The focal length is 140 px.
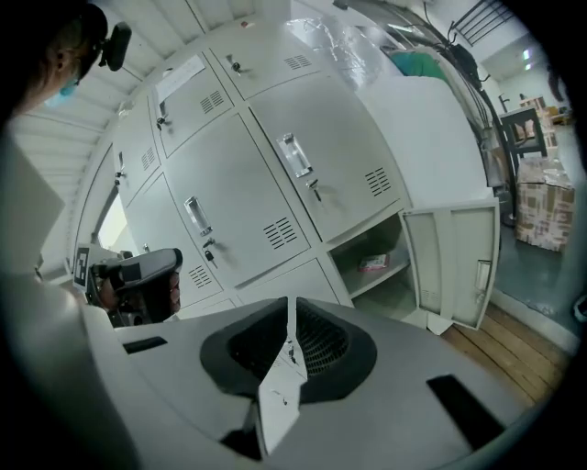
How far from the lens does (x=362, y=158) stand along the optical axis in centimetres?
30.9

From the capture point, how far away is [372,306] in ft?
1.81

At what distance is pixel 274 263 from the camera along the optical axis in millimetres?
356

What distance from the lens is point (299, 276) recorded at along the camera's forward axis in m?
0.37

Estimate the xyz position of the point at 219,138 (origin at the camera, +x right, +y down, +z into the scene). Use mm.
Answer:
(-198, -252, 305)

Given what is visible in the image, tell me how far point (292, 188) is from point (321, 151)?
11.6 centimetres

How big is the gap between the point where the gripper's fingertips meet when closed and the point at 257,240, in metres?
0.26

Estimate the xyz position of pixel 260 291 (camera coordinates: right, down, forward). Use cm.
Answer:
(-9.6, 16.9, 37.4)

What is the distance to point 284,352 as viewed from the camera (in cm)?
42.7

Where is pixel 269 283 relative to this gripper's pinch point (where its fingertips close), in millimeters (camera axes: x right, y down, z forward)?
(-61, 88, 263)

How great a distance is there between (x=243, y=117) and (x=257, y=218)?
0.28 m

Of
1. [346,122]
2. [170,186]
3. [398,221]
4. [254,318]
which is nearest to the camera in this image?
[254,318]

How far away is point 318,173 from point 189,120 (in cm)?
42.6

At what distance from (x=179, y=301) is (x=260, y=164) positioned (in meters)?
0.33

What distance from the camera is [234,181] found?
32.3cm

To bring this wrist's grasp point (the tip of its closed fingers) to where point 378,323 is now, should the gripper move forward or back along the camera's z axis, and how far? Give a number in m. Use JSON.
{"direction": "back", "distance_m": 0.045}

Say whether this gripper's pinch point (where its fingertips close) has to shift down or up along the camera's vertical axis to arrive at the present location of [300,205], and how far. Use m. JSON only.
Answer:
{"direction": "up", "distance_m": 0.120}

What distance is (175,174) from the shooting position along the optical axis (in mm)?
316

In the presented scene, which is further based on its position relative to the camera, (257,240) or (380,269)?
(380,269)

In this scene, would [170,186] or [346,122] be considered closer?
[346,122]

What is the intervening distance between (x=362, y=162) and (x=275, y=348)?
39.6 centimetres

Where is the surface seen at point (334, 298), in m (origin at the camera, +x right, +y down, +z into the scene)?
(0.121, 0.198, 0.383)

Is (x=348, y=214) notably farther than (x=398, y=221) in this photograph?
No

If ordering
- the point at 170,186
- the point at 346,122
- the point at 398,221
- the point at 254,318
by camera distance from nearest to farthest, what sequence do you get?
the point at 254,318 → the point at 346,122 → the point at 170,186 → the point at 398,221

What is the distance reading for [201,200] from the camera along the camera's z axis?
0.32 metres

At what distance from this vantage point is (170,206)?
336 millimetres

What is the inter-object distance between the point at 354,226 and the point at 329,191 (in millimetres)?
112
